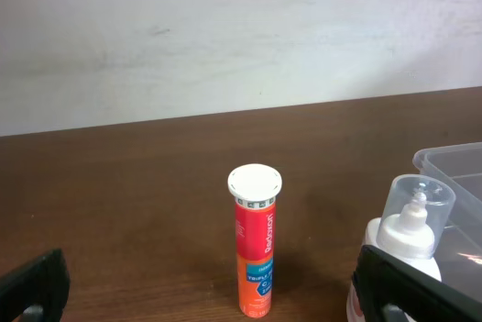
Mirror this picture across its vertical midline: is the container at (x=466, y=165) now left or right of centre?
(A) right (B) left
B

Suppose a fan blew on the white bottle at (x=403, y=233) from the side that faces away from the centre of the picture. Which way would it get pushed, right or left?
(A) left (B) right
A

